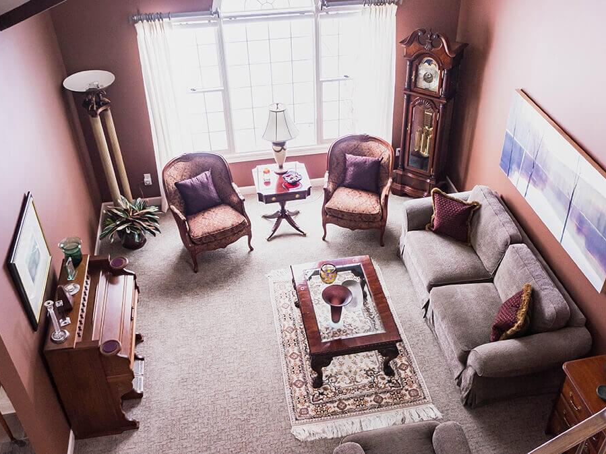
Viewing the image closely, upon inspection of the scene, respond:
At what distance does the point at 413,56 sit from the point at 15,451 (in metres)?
5.07

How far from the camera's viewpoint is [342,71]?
6.81 m

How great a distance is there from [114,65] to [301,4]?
210 centimetres

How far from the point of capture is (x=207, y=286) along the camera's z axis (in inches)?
229

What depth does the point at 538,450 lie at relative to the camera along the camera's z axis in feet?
6.62

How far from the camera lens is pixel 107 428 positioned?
4.44 metres

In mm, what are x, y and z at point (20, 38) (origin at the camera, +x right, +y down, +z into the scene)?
(-2275, -1526, 4784)

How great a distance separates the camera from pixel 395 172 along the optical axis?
6984mm

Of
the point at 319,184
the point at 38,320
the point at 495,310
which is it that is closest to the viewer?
the point at 38,320

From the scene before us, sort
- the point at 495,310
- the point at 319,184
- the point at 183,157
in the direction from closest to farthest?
the point at 495,310
the point at 183,157
the point at 319,184

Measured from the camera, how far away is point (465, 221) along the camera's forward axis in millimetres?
5484

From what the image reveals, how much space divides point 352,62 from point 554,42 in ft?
8.36

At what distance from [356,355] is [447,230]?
1537mm

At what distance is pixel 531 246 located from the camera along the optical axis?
499cm

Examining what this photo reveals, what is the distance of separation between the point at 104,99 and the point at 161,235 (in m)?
1.58

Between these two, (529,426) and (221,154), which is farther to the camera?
(221,154)

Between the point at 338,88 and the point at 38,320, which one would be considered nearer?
the point at 38,320

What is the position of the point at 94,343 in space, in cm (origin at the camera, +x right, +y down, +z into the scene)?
(-143, 80, 403)

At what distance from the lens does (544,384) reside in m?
4.43

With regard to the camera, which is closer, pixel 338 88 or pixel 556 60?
pixel 556 60

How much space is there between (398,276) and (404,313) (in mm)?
536

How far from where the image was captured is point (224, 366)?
16.2 feet

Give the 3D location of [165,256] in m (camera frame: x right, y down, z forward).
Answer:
(-1.46, 0.32, 6.24)
